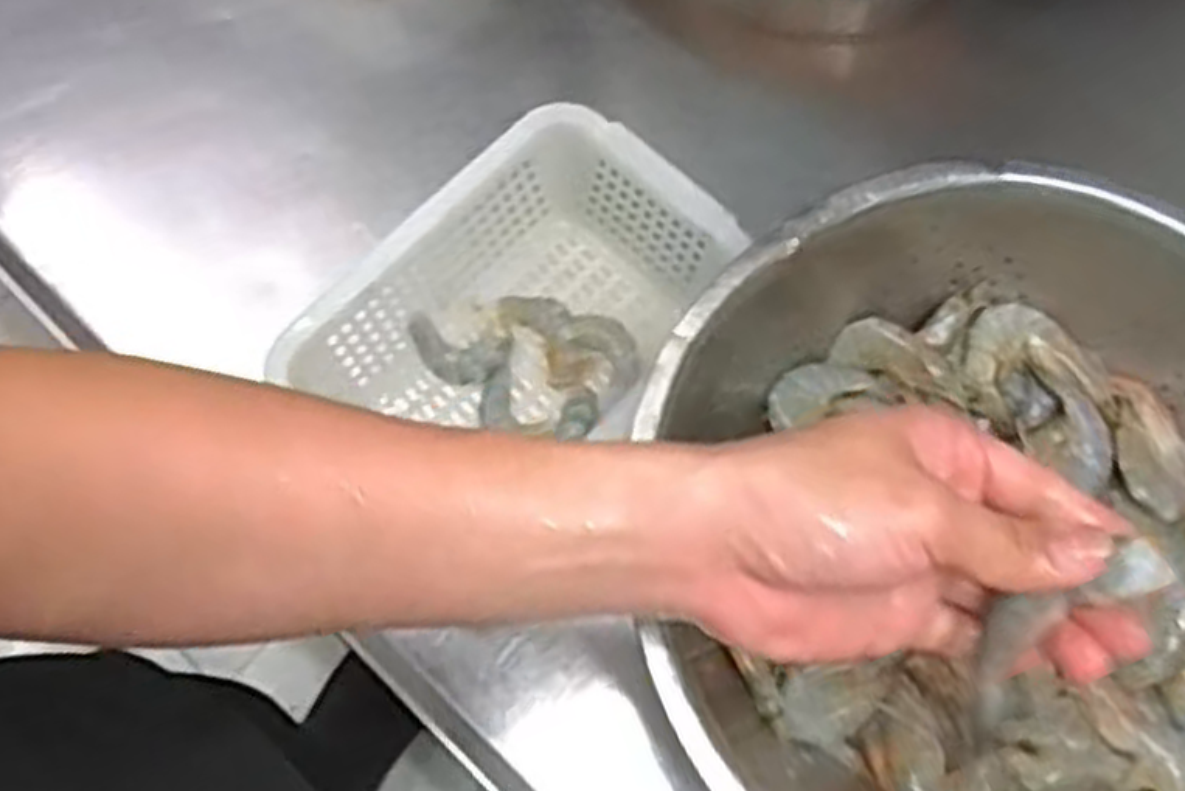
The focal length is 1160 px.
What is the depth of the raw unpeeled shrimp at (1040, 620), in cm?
37.9
